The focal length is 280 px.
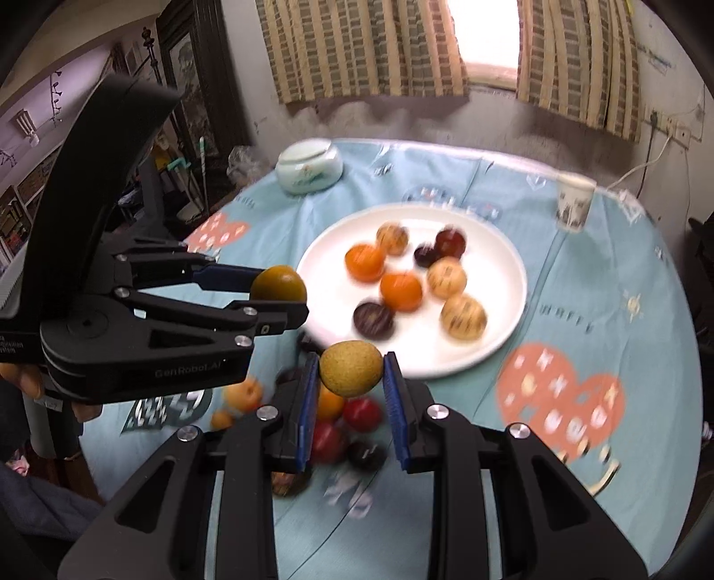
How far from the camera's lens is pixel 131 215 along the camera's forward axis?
2585 millimetres

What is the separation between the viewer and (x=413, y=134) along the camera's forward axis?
1.01 m

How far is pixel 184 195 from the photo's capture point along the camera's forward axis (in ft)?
7.66

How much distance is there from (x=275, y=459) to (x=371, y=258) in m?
0.25

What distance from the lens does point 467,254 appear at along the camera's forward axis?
1.050 ft

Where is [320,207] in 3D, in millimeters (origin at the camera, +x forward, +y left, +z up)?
(466, 59, 147)

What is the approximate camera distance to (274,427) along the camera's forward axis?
0.229 ft

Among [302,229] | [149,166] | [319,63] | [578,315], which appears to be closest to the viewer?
[578,315]

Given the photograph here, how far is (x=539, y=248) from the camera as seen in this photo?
1.036 feet

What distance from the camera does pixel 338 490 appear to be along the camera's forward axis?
18.1 centimetres

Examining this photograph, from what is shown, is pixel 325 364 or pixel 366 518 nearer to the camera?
pixel 325 364

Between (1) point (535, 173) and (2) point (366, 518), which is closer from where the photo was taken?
(2) point (366, 518)

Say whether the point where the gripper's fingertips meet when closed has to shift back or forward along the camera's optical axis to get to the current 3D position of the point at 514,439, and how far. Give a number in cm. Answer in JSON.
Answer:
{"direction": "back", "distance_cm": 7.3}

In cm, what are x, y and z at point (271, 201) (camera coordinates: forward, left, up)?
(52.0, 16.6, 18.3)

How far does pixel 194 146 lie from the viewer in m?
1.44

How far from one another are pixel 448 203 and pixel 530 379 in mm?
311

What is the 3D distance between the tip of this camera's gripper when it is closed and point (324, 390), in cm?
9.9

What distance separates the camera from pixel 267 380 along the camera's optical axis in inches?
10.26

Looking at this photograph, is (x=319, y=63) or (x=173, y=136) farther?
(x=173, y=136)

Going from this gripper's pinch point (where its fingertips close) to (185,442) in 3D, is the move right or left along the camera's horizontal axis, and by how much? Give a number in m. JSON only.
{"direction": "left", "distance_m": 0.046}

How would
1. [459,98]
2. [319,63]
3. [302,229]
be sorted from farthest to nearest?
1. [319,63]
2. [459,98]
3. [302,229]

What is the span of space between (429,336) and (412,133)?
105.7cm

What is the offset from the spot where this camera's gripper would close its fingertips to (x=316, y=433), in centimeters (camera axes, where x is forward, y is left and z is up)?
(5.9, 3.0, -7.2)

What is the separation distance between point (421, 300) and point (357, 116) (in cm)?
113.8

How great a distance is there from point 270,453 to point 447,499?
1.80 inches

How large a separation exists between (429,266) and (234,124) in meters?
1.59

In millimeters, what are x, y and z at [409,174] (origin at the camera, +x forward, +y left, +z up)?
(500, -111, 232)
